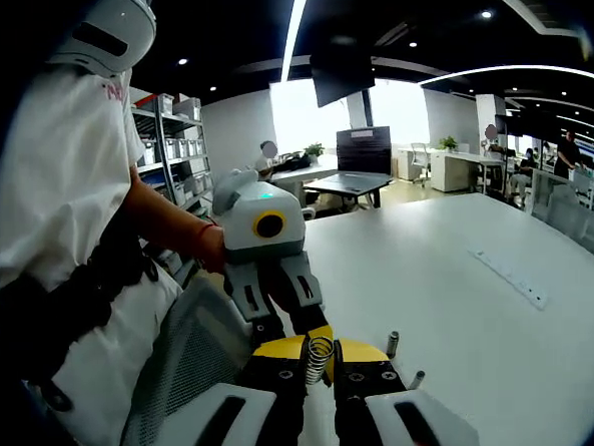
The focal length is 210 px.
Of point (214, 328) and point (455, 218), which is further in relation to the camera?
point (455, 218)

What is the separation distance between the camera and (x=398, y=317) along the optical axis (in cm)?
33.4

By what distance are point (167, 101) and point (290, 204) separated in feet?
8.29

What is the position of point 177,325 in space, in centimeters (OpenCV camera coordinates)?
(-17.9, 14.4, 25.0)

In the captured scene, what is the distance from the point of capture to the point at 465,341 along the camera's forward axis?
9.17 inches

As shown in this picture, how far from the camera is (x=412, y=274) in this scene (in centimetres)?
43.8

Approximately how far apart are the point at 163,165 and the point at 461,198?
229.5 centimetres

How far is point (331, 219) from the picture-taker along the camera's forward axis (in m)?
0.82

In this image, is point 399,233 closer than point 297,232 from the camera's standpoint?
No

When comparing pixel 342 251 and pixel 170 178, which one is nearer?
pixel 342 251

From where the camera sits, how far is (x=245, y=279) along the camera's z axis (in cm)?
18.6

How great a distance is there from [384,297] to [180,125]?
3.10 m

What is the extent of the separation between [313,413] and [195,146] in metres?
3.10

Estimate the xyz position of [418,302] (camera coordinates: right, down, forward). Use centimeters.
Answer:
(24.2, 15.7, 35.5)

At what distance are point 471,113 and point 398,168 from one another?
122.73 inches

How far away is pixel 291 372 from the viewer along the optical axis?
0.07 m

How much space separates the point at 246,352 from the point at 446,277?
460 mm

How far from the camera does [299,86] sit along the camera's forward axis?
3746 mm

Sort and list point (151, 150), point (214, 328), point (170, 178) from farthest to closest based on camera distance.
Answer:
point (170, 178), point (151, 150), point (214, 328)

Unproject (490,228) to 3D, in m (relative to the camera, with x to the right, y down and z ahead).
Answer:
(0.697, 0.003, 0.535)

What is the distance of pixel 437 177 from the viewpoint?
3329 millimetres

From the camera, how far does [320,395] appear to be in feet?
0.75

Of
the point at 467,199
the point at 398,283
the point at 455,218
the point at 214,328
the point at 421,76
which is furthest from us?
the point at 421,76
